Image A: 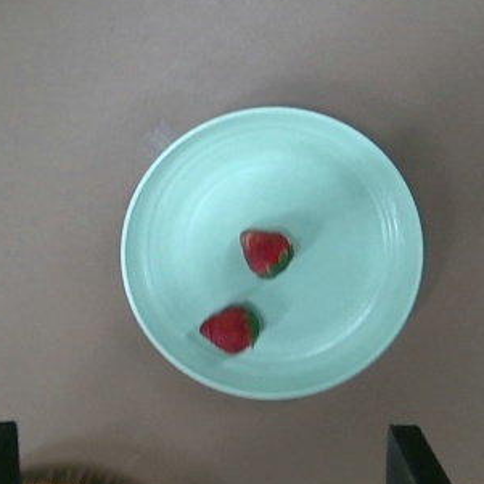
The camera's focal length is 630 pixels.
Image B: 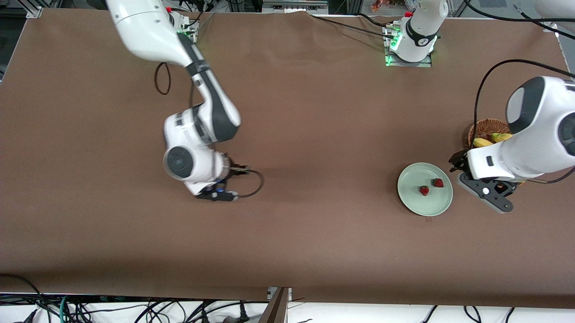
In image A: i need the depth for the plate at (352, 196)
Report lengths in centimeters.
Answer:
around 41.6 cm
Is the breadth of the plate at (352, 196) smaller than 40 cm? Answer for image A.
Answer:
yes
